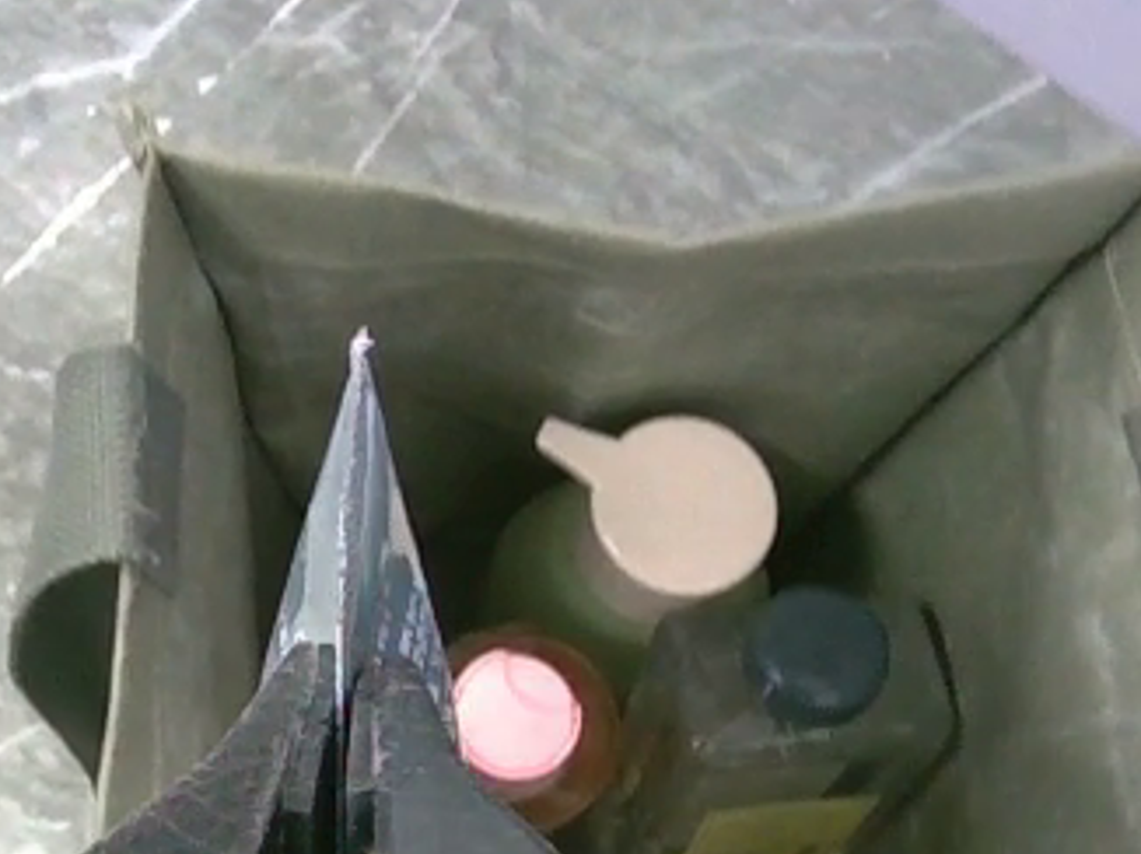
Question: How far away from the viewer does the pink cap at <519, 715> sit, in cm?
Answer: Estimated at 31.7 cm.

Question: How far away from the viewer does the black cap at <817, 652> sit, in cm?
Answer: Estimated at 34.8 cm.

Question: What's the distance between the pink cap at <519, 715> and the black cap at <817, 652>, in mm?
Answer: I get 84 mm.

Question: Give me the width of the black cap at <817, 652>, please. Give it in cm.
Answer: Looks like 3.6 cm.

